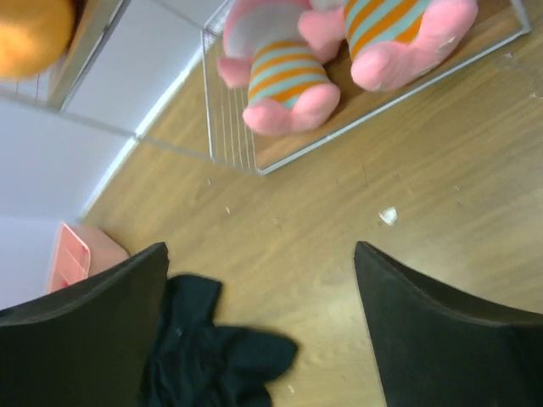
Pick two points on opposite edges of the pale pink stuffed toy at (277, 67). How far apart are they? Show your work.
True size ≈ 10.8 cm
Opposite edges: (218, 67), (322, 67)
Apparent size = 322 − 218 = 104 px
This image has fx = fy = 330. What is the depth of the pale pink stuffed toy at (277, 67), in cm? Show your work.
Depth = focal length × true size ÷ apparent size = 330 × 10.8 ÷ 104 = 34.3 cm
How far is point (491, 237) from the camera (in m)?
0.26
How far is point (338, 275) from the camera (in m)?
0.34
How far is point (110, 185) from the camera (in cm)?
81.4
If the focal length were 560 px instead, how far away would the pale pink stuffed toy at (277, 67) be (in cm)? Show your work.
Depth = focal length × true size ÷ apparent size = 560 × 10.8 ÷ 104 = 58.2 cm
